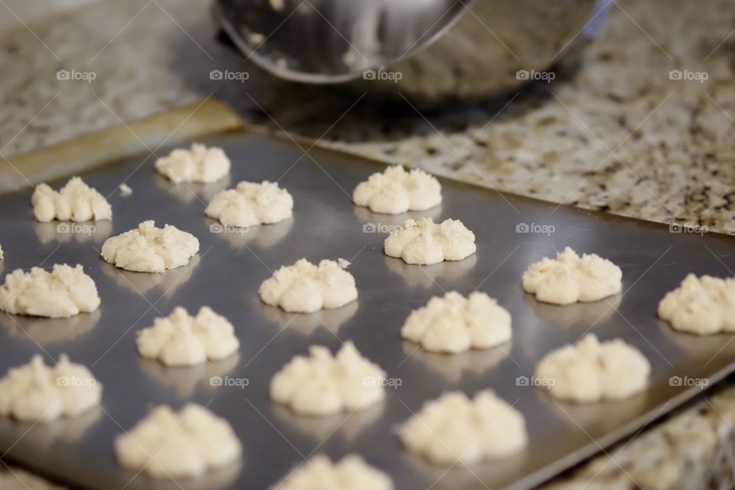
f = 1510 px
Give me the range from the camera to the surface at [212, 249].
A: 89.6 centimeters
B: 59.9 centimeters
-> B
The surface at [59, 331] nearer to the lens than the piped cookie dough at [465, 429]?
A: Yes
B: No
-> B
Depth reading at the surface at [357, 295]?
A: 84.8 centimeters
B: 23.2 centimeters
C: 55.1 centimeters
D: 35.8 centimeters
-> C
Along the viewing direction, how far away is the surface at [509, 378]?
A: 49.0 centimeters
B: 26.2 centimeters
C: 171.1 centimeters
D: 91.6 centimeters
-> A
